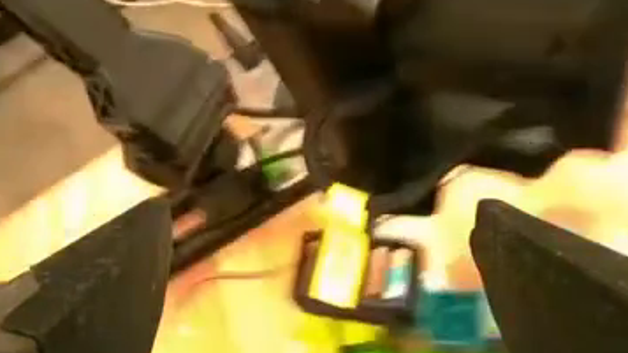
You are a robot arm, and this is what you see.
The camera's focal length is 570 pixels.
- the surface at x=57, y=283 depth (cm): 6.9
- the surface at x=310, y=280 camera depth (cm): 25.3
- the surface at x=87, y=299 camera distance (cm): 6.8
